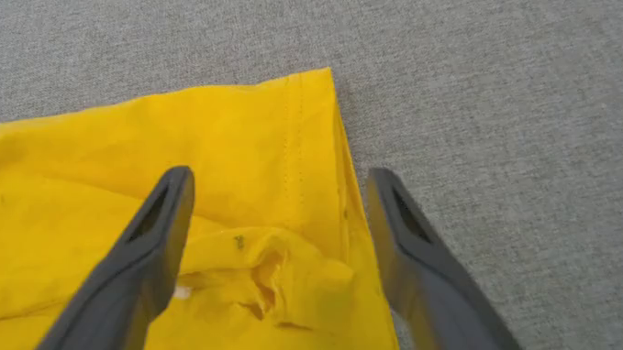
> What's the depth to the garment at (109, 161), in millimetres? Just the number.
158
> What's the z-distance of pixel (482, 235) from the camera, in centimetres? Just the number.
14.8
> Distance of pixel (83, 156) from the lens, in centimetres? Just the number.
15.8
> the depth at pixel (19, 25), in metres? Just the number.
0.216
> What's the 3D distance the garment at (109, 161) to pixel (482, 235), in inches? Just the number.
5.0
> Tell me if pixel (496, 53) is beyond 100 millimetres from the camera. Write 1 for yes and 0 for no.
1
